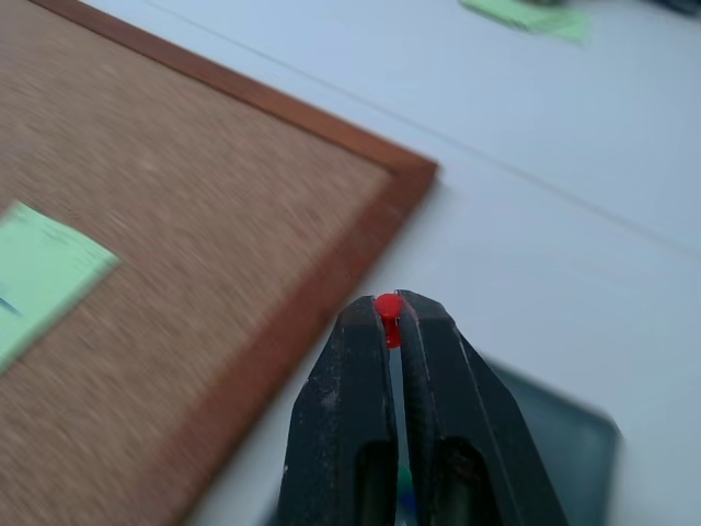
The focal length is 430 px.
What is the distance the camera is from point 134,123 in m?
0.214

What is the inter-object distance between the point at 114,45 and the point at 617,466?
322mm

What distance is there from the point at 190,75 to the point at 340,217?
13.1 centimetres

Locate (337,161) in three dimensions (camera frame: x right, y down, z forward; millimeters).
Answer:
(-3, -50, 209)

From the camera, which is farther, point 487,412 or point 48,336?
point 48,336

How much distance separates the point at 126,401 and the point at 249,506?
0.051 meters

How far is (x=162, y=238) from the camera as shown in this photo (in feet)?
0.572

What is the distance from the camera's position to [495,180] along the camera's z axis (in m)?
0.224

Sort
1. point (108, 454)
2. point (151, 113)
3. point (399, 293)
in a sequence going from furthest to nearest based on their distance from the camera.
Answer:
point (151, 113) → point (108, 454) → point (399, 293)

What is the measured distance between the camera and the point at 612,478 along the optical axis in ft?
0.455

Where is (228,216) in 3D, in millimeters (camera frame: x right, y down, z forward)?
(-50, -20, 184)

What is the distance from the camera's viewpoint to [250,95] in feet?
0.759

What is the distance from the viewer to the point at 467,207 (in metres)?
0.210

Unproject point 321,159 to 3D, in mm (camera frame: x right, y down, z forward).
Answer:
(-11, -51, 209)

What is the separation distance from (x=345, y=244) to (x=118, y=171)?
11.0 centimetres

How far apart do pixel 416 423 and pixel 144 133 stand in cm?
20.0

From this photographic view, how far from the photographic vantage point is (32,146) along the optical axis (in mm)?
199

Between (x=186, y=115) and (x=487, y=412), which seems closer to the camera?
(x=487, y=412)

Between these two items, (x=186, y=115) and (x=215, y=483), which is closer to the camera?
(x=215, y=483)

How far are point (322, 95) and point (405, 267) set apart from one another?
0.127m

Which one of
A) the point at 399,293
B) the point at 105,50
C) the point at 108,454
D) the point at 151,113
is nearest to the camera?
the point at 399,293

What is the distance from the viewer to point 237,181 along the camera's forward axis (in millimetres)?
196

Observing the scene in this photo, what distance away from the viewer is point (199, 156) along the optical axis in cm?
20.3
